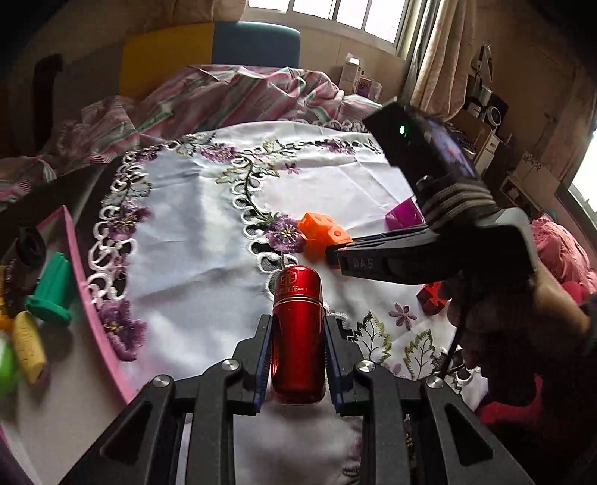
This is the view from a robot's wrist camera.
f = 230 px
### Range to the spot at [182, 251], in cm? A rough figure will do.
20 cm.

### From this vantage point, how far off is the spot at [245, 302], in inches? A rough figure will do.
7 in.

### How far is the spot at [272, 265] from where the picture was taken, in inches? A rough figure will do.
The spot at [272, 265] sits about 8 in away.

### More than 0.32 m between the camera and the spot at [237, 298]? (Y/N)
N

